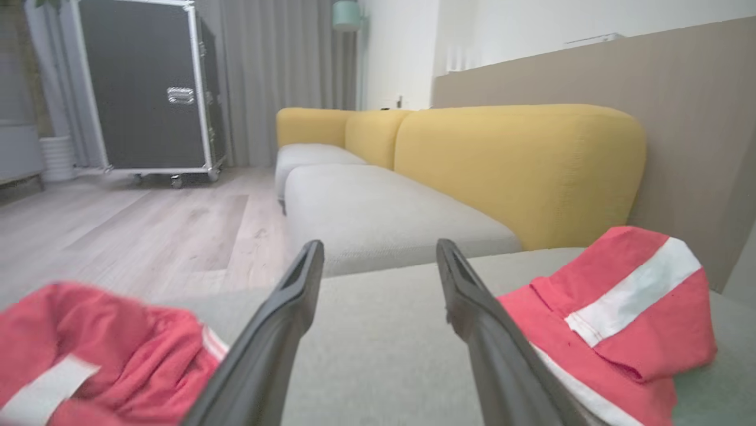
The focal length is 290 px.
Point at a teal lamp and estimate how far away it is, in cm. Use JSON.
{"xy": [347, 16], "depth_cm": 267.3}
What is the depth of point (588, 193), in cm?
72.7
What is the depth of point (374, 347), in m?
0.291
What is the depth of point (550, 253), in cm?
58.6
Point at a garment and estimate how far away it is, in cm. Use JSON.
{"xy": [143, 352], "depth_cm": 23.8}
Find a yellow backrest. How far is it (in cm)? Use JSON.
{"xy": [539, 163], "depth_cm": 77.2}
